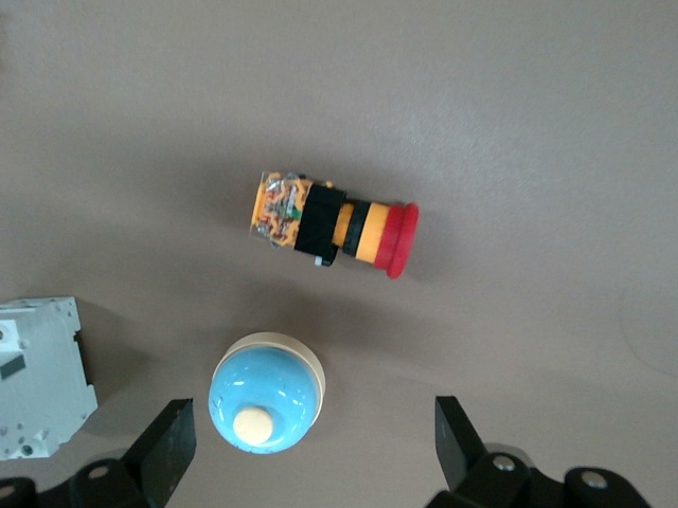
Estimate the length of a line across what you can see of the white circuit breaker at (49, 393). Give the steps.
Actual span: about 8.2 cm
Edge pixels: (49, 297), (49, 456)
Apparent span = 456 - 297 = 159 px
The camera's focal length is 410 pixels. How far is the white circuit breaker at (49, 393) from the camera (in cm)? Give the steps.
Distance from the camera = focal length * actual span / apparent span = 410 * 8.2 / 159 = 21.1 cm
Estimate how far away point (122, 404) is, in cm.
25.0
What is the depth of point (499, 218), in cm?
21.5
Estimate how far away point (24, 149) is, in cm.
21.9
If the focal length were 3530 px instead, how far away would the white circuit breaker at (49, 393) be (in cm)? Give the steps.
Distance from the camera = focal length * actual span / apparent span = 3530 * 8.2 / 159 = 182.1 cm
